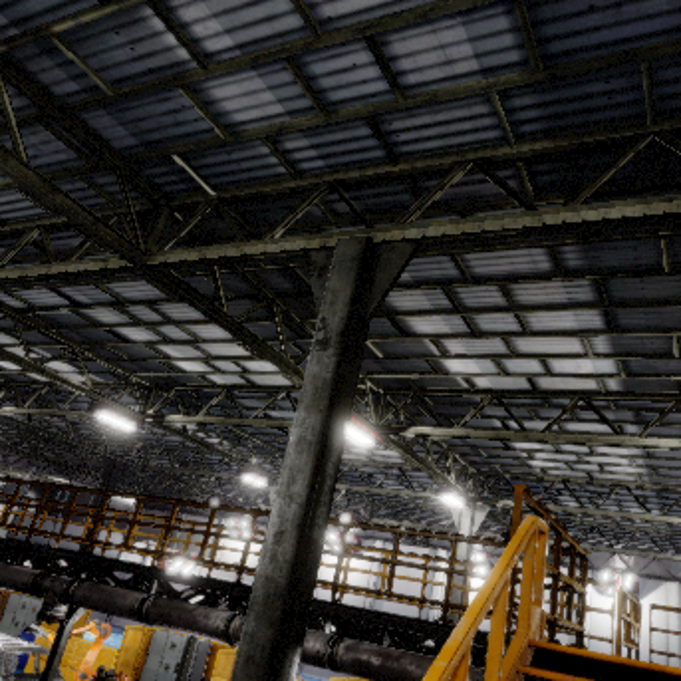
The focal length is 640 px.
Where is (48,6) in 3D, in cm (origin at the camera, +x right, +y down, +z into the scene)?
(-293, -339, 673)

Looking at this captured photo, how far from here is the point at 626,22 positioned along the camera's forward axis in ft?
17.5

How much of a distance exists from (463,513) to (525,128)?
1628 centimetres

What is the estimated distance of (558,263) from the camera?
878cm

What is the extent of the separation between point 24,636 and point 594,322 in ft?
77.1

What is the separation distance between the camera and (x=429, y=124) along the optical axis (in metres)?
6.99

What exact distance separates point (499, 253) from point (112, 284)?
26.2 feet

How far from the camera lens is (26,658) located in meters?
23.4

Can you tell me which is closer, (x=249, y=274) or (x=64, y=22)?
(x=64, y=22)

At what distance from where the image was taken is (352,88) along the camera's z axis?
22.2 ft

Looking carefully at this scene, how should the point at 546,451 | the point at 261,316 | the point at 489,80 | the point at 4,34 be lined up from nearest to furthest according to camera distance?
the point at 489,80
the point at 4,34
the point at 261,316
the point at 546,451

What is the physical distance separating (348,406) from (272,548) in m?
1.60

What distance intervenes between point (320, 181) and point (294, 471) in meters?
3.79

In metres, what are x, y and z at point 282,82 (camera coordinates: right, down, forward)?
(-0.59, -2.78, 6.93)

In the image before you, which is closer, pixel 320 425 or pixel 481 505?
pixel 320 425

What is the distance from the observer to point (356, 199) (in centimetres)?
860

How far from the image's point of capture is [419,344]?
1263 centimetres

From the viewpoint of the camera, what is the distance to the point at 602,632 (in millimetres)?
30397

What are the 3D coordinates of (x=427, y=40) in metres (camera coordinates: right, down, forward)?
(0.85, -2.84, 6.00)

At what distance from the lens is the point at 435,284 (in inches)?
400

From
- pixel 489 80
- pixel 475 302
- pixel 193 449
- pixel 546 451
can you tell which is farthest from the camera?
pixel 193 449

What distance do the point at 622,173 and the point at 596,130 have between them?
31.2 inches

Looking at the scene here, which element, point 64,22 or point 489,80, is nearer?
point 489,80
